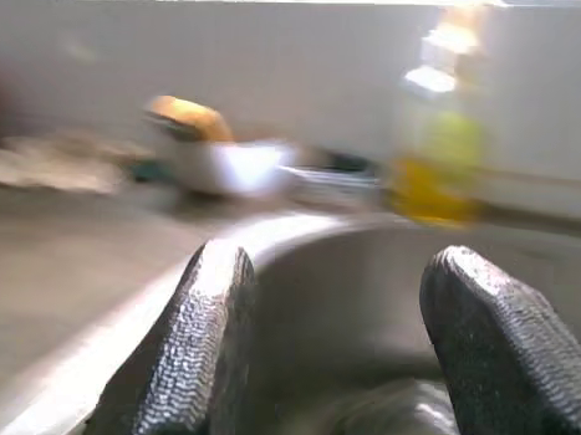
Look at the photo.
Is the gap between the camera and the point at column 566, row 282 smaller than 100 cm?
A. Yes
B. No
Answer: A
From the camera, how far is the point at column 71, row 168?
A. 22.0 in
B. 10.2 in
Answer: A
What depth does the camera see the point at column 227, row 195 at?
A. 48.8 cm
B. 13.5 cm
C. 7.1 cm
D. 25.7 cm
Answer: A
